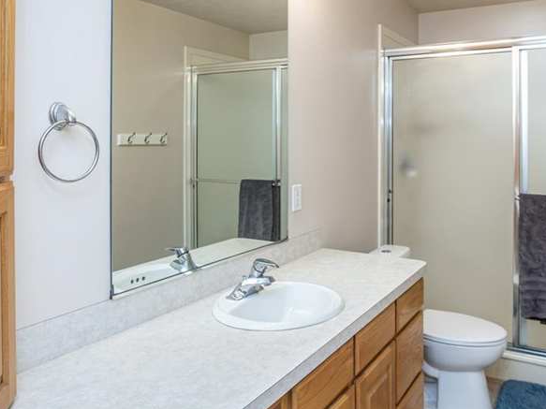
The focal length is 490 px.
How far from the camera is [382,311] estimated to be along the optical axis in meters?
1.64

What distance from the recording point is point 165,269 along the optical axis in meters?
1.57

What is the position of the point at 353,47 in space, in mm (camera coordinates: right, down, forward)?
(456, -880, 2690)

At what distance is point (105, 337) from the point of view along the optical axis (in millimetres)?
1373

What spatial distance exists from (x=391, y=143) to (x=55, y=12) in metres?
2.26

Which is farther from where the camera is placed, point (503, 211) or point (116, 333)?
point (503, 211)

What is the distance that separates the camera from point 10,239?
101 centimetres

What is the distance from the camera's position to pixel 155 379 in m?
1.11

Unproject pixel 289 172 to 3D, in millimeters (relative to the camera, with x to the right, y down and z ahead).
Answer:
(79, -139, 2129)

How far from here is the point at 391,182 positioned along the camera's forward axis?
3.11 metres

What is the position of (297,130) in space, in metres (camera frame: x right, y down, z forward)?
(0.11, -0.33, 2.18)

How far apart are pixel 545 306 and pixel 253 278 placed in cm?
186

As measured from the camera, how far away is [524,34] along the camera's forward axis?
3361 millimetres

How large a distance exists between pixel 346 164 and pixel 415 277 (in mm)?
921

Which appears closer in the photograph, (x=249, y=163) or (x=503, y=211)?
(x=249, y=163)

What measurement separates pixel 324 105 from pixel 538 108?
124 cm

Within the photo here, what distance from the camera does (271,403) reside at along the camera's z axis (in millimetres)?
1062

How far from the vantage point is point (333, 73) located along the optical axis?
8.20 ft

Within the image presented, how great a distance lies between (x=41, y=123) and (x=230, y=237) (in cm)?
81

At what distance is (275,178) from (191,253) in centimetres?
56

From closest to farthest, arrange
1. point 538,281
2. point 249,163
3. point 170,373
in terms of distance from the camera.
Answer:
point 170,373, point 249,163, point 538,281

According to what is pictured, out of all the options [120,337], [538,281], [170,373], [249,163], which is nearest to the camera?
[170,373]

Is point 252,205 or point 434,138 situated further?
point 434,138
